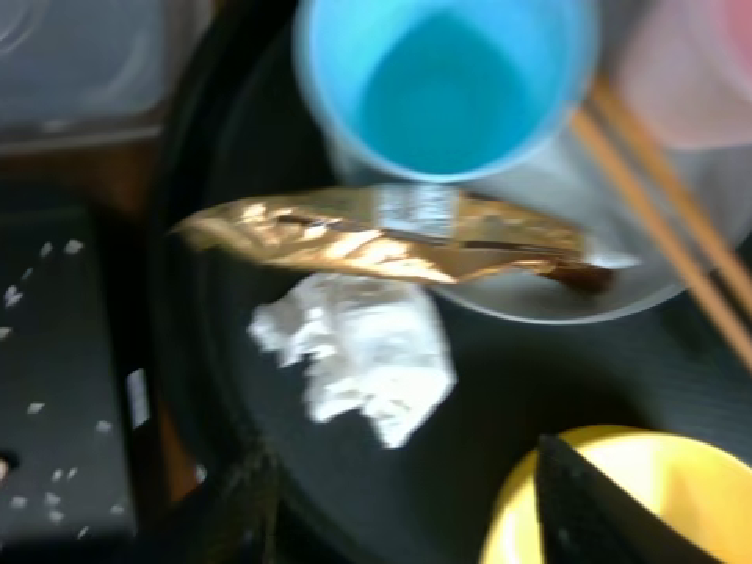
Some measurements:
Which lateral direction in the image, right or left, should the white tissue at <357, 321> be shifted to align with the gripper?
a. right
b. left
a
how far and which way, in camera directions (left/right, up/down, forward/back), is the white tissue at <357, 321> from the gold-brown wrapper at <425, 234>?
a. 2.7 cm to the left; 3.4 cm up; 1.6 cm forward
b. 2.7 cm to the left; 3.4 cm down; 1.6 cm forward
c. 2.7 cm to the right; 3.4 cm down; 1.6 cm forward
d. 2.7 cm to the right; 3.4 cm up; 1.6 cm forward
b
